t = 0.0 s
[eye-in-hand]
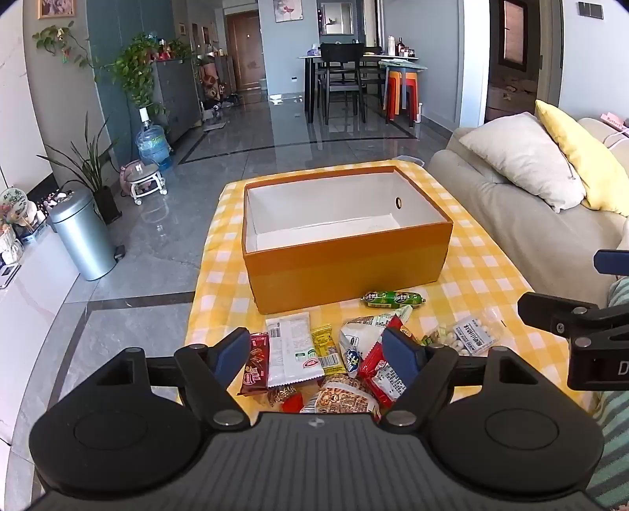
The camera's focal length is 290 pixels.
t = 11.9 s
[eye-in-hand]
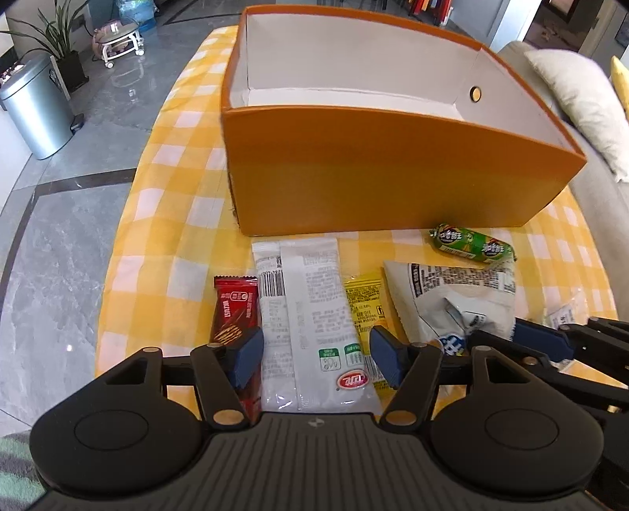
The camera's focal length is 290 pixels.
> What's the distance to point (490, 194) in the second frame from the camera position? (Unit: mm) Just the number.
195
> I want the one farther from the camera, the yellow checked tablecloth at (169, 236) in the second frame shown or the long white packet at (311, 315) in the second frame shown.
yellow checked tablecloth
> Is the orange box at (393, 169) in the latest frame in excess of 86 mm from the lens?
Yes.
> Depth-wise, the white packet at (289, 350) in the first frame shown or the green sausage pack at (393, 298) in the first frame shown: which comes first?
white packet
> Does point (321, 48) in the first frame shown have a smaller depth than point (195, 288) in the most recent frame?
No.
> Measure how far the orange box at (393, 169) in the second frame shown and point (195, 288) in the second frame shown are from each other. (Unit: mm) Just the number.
149
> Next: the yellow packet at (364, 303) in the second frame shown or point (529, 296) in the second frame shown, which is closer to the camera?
yellow packet at (364, 303) in the second frame shown
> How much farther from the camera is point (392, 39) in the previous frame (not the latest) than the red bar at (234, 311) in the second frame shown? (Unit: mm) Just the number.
2217
